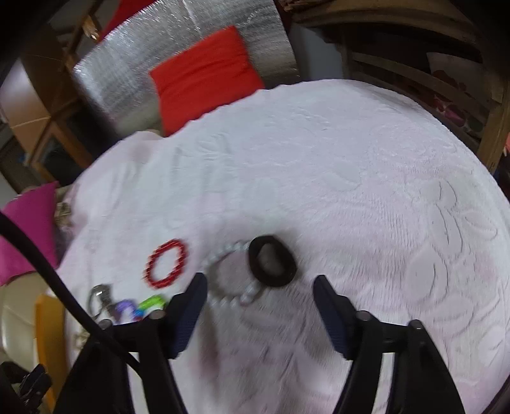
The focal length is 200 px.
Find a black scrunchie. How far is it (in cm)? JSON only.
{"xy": [284, 256], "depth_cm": 16.3}
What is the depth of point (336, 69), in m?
0.663
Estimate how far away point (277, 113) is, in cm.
34.1
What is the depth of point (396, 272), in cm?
12.9
